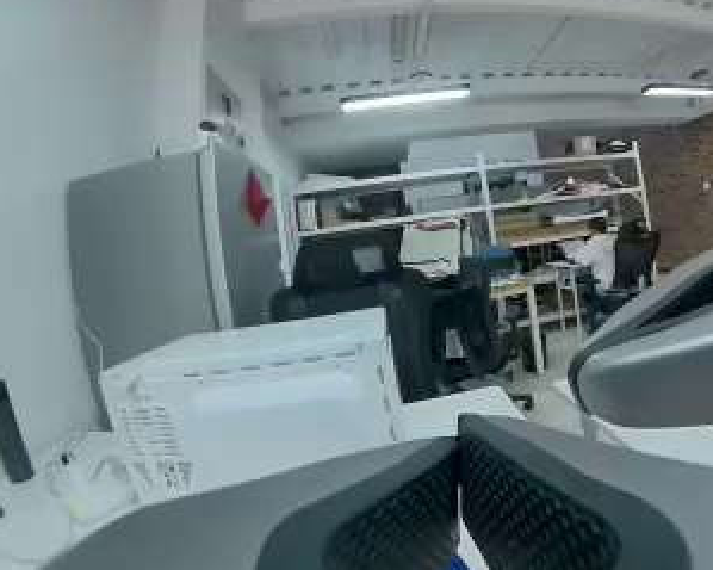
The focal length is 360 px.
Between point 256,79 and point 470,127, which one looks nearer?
point 256,79

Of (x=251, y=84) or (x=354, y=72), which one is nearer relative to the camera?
(x=251, y=84)

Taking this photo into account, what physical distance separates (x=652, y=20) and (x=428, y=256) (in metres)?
2.838

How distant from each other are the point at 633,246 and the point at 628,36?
6.923 ft

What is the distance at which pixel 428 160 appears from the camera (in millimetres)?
3872

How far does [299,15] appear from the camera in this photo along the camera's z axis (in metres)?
1.990

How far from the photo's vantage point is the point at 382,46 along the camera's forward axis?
266.2cm

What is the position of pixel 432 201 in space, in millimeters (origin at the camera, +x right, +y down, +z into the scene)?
(816, -917, 3811)

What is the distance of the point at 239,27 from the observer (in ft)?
6.335

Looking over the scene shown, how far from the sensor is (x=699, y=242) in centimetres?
339.0

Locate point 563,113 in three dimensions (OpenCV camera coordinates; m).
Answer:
(2.382, -2.046, 3.464)

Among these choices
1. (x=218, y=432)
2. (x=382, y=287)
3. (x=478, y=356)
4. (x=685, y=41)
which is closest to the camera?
(x=218, y=432)

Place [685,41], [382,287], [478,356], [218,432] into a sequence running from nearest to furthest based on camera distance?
[218,432] → [382,287] → [478,356] → [685,41]

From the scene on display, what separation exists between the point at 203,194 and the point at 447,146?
3475 millimetres

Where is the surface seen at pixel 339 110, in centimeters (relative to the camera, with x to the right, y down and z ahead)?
(-23.8, -182.6, 360.8)

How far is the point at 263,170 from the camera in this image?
1.335 m

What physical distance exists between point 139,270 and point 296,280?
46.2 cm

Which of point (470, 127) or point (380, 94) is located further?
point (470, 127)

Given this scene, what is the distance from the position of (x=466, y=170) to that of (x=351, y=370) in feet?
10.721

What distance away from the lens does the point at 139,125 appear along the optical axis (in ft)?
4.561

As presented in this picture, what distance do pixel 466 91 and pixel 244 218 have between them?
254.5 centimetres

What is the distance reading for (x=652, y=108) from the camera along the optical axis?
327.8 centimetres

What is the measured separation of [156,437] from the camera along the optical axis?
0.533m
